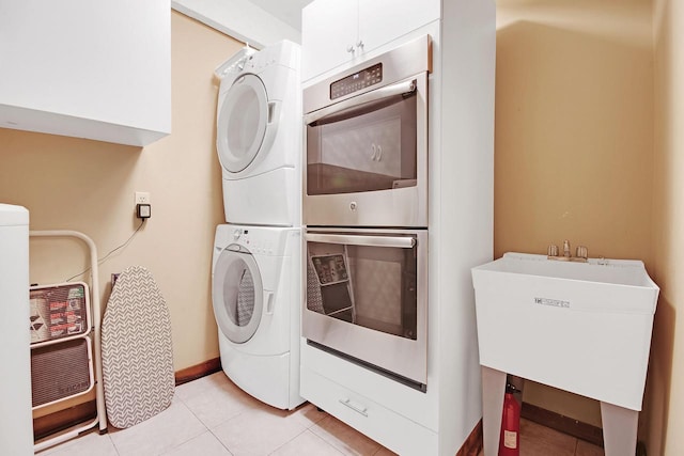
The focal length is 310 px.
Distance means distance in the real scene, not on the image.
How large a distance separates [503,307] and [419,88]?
33.2 inches

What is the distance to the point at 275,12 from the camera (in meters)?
2.36

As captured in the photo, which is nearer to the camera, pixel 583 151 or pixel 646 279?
pixel 646 279

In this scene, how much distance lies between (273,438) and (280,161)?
1330 mm

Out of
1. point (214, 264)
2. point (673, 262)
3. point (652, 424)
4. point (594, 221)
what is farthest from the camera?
point (214, 264)

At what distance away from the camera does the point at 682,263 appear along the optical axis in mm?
820

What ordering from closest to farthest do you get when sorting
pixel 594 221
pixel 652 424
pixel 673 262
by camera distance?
1. pixel 673 262
2. pixel 652 424
3. pixel 594 221

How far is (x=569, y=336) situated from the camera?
3.32 feet

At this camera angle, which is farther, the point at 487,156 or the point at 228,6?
the point at 228,6

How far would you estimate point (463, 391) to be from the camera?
1263mm

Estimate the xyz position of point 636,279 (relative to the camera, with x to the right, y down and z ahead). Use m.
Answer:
(1.15, 0.20, 1.21)

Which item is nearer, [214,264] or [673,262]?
[673,262]

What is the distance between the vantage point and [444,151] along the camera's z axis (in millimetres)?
1104

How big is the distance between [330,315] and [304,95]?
1.06 m

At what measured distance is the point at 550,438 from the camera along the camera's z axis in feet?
4.68

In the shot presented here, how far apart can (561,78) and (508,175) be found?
1.61 feet

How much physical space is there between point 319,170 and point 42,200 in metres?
1.33

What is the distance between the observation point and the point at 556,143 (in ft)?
4.84

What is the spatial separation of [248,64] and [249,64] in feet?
0.04

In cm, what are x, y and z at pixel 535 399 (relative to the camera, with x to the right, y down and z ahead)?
(97, 86, 155)

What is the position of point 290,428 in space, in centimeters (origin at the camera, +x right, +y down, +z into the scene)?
(-25, 98, 151)

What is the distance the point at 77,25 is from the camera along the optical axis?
45.7 inches

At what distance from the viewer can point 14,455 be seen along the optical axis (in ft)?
2.75
